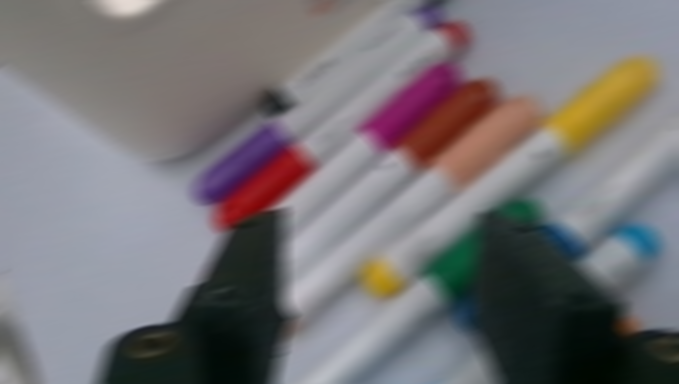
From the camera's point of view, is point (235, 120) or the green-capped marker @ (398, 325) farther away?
point (235, 120)
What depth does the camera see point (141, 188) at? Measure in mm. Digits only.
260
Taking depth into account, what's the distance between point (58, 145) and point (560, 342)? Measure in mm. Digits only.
286
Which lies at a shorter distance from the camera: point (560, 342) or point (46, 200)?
point (560, 342)
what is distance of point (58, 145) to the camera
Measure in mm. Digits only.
287
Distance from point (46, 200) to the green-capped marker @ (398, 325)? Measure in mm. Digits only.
196
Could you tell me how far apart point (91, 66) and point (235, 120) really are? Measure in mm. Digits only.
75
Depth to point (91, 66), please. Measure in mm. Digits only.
189
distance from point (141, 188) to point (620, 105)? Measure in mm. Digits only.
210
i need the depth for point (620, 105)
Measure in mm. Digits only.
203
